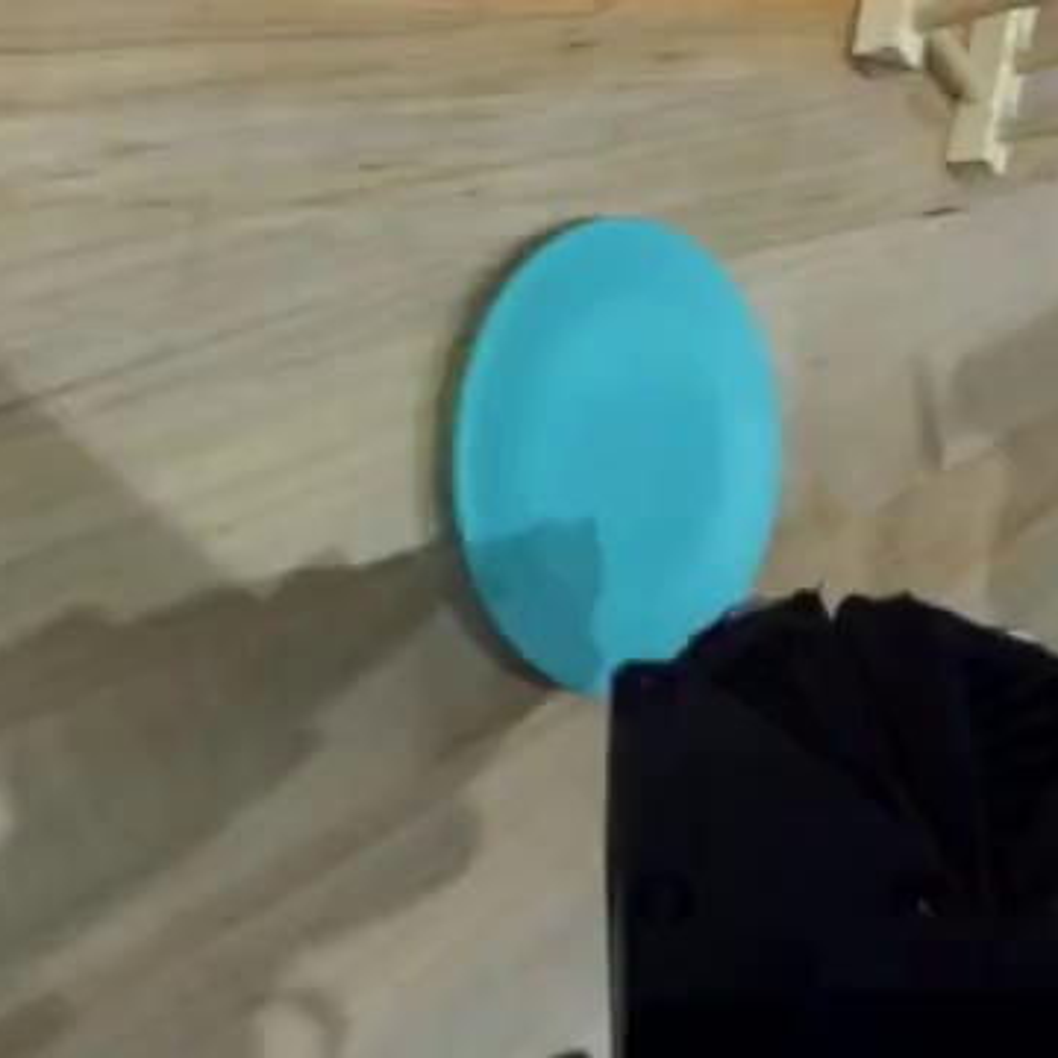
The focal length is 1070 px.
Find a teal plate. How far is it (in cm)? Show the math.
Pixel: (618, 448)
Edges: (608, 218), (608, 689)
Apparent size = 689 - 218 = 471 px
Physical size ~ 11.2 cm
Distance from the camera = focal length * physical size / apparent size = 1070 * 11.2 / 471 = 25.4 cm
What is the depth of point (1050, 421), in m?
0.46
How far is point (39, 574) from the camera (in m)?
0.17
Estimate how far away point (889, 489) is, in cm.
36.4
